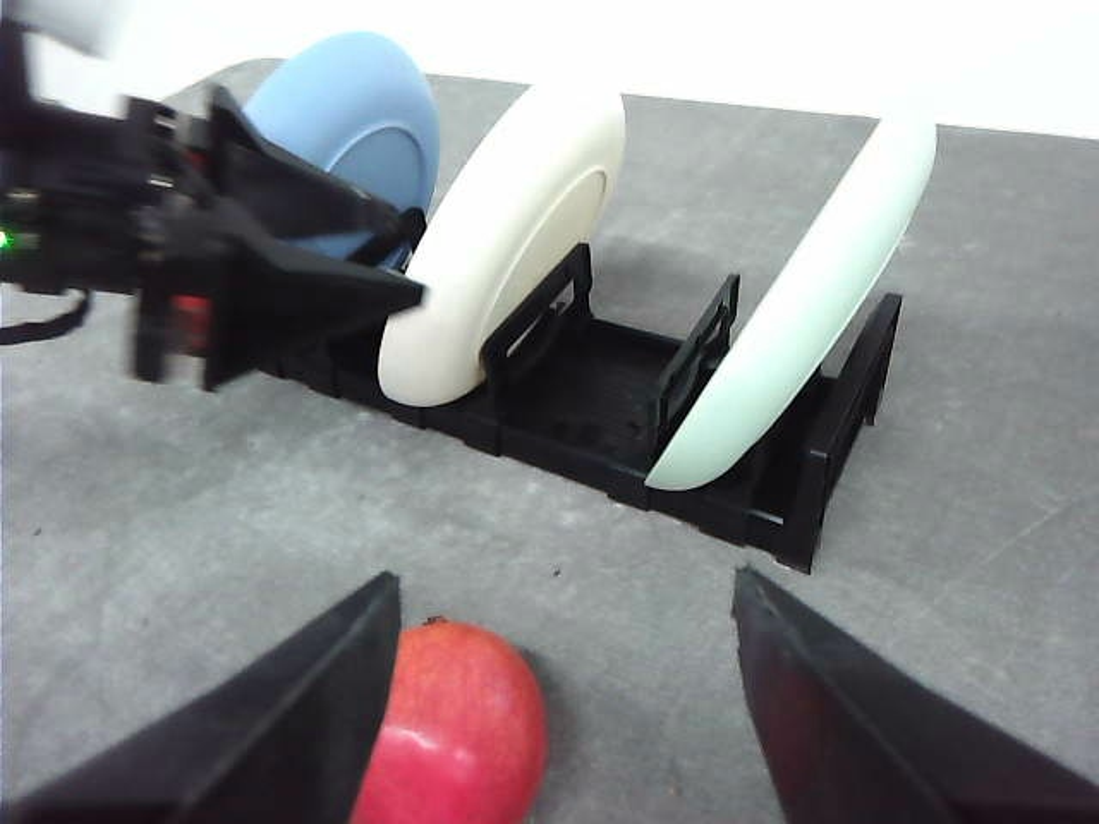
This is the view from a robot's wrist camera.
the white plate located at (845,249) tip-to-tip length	160 mm.
